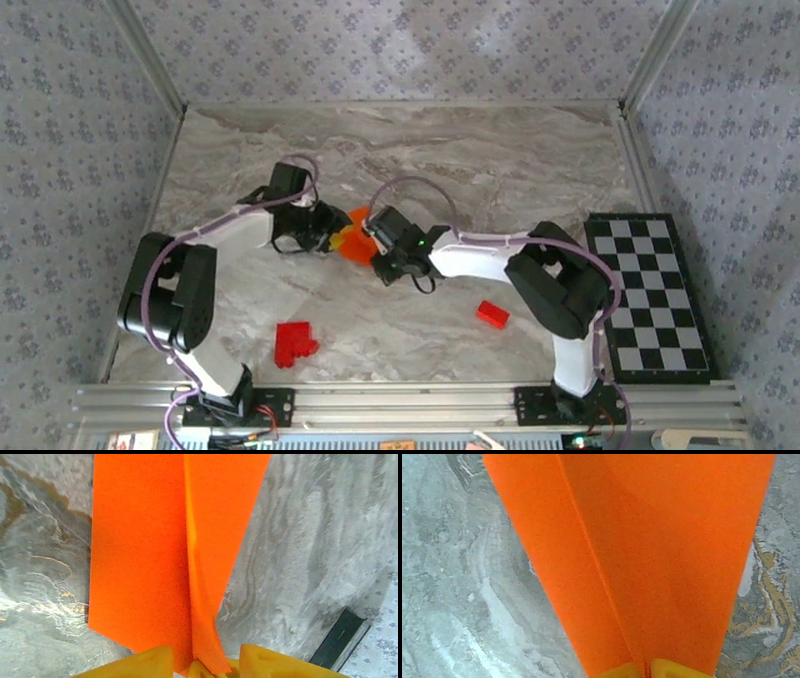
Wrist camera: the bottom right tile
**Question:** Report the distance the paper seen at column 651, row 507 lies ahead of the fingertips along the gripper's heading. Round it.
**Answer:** 3 centimeters in the pointing direction.

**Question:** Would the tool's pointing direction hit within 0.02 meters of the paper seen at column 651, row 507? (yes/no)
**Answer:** No.

